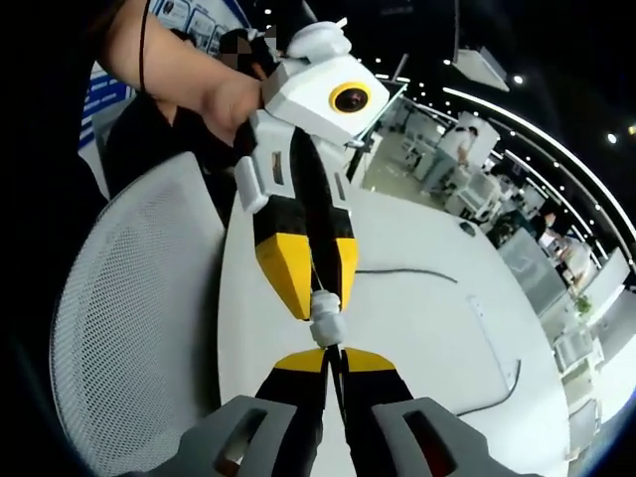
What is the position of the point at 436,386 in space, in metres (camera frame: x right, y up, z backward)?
(0.186, -0.238, -0.265)

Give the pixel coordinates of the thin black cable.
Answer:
(335, 351)

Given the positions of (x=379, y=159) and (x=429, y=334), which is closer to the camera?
(x=429, y=334)

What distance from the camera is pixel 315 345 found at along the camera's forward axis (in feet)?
0.880

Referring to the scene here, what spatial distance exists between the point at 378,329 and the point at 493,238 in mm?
2473

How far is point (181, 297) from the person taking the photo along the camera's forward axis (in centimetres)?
22.5

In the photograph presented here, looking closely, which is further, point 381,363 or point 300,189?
point 300,189

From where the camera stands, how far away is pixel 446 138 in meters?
2.730

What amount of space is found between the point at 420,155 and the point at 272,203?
15.449ft

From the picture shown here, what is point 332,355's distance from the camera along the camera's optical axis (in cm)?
10.7

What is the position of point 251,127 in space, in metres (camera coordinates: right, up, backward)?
(-0.049, 0.077, -0.114)

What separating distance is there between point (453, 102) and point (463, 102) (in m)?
0.293

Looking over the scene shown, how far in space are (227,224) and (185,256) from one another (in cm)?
17.1

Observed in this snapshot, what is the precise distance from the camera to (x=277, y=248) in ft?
0.339

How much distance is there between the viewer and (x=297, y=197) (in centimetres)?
11.8

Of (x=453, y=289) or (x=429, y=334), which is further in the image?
(x=453, y=289)

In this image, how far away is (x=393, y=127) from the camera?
484.0cm

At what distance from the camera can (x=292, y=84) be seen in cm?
9.5
